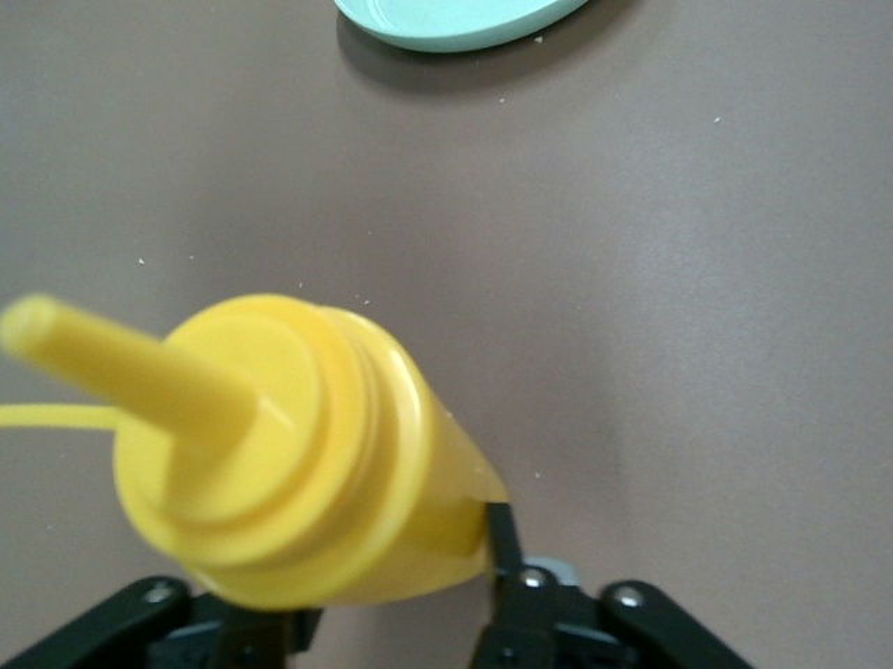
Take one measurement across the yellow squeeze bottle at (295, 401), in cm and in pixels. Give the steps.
Real size ~ 4.7 cm
Edge pixels: (133, 522), (387, 334)
Size in the image = sqrt((387 - 133)**2 + (522 - 334)**2) = 316 px
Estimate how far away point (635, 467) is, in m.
0.193
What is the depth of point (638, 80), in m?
0.254
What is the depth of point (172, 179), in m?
0.336
